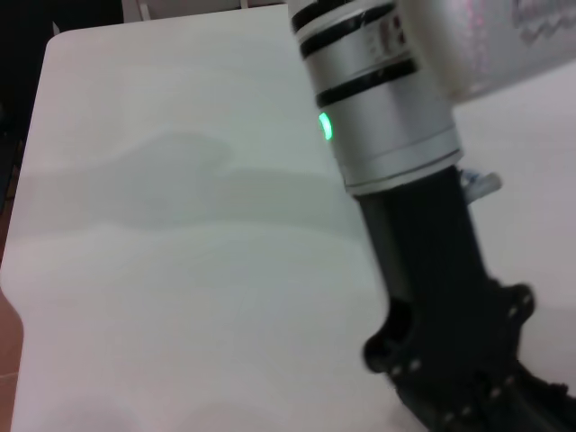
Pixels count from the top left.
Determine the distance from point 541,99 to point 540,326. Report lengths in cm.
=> Roughly 26.4 cm.
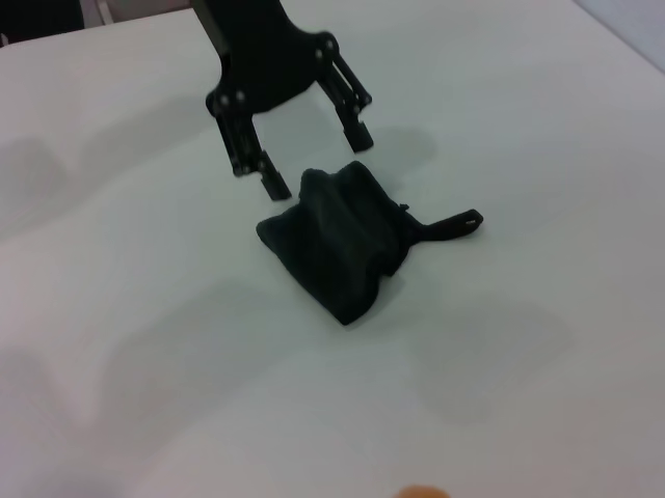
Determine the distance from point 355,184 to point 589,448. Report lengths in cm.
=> Roughly 22.5 cm.
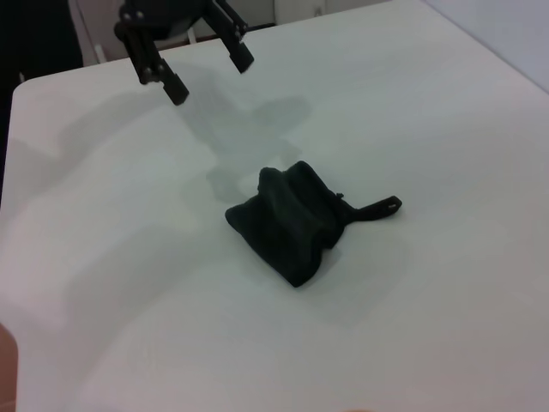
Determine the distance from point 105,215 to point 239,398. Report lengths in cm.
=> Roughly 23.0 cm.
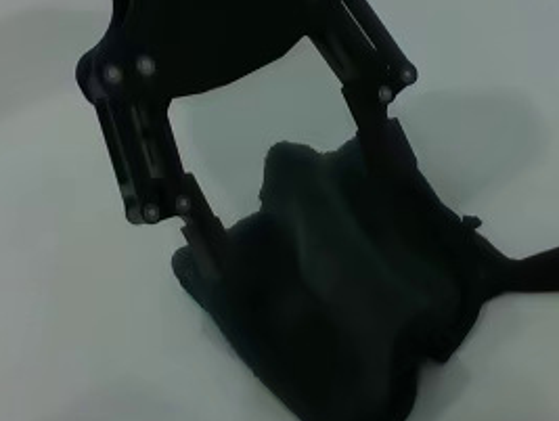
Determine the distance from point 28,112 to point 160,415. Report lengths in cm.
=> Roughly 16.8 cm.
